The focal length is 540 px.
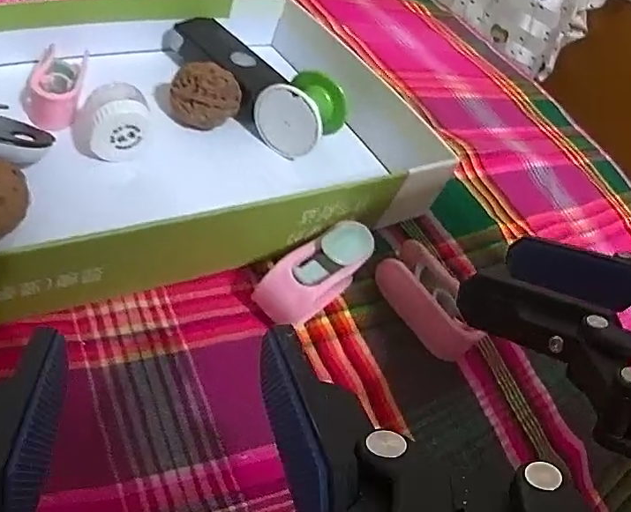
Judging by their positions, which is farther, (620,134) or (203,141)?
(620,134)

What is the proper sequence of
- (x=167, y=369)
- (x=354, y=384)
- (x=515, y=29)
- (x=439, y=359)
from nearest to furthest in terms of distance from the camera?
(x=167, y=369) < (x=354, y=384) < (x=439, y=359) < (x=515, y=29)

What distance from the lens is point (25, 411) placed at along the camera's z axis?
0.262 ft

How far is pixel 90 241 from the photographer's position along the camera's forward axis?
5.39 inches

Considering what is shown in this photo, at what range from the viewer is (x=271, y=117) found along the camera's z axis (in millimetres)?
238

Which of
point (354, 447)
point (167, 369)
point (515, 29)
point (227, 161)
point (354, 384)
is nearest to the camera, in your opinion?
point (354, 447)

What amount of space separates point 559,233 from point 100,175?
25.0 cm

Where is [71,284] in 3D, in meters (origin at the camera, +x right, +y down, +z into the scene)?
(-0.070, 0.009, 0.147)

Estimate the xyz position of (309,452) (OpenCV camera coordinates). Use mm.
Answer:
(0, 32, 85)

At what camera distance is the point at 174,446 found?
0.147m

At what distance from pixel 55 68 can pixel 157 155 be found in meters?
0.064

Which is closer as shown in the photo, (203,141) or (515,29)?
(203,141)

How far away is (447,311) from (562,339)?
0.213ft

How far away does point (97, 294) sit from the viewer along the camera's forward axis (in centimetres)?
15.9

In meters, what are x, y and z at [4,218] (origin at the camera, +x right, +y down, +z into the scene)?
(-0.095, -0.011, 0.148)

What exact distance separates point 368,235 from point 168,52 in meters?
0.156

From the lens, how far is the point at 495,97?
396 millimetres

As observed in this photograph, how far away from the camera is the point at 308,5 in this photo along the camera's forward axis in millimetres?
387

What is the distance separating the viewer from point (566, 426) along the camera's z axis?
0.681 feet

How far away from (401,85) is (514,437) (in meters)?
0.233

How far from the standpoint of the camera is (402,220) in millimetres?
248

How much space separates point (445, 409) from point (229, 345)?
8.4cm

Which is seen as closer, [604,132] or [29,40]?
[29,40]
